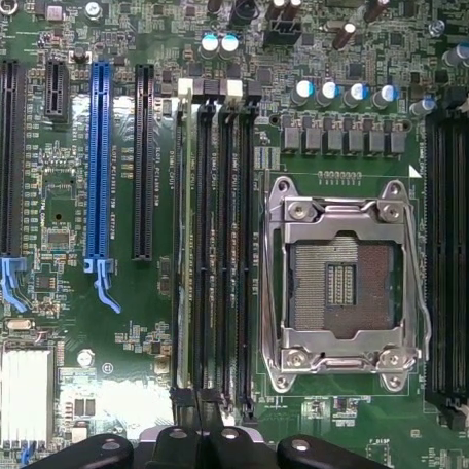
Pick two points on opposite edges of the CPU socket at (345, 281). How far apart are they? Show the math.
Real span ≈ 8.3 cm
Edges: (345, 199), (345, 372)
Span in the image = 372 − 199 = 173 px
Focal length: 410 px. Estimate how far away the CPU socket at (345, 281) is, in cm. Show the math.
Distance = focal length × real span ÷ span in the image = 410 × 8.3 ÷ 173 = 19.7 cm
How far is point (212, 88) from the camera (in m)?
0.177
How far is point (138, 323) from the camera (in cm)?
19.0
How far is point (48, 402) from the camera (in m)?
0.182
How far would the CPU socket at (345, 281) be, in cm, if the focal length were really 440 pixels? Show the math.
Distance = focal length × real span ÷ span in the image = 440 × 8.3 ÷ 173 = 21.1 cm
